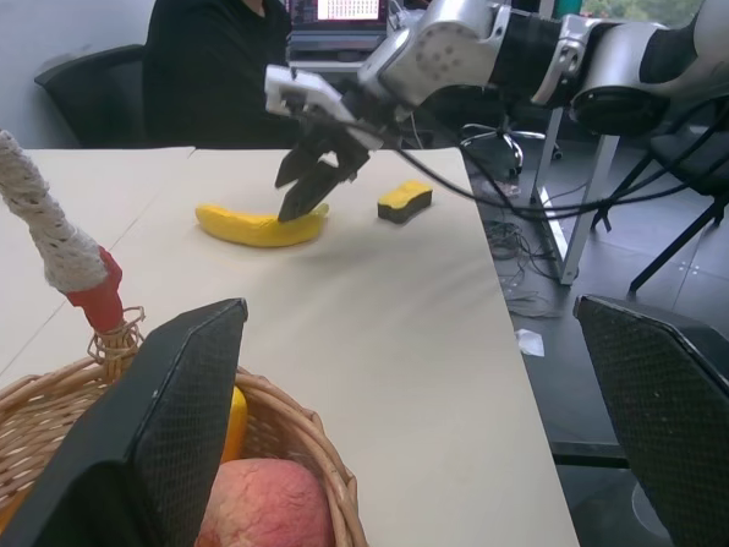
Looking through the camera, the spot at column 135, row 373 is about 67mm away.
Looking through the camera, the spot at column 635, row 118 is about 356mm away.
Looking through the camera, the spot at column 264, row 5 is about 942mm away.
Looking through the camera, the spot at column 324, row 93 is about 394mm away.
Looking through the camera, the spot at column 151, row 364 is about 68mm away.
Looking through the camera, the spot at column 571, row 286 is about 1519mm away.
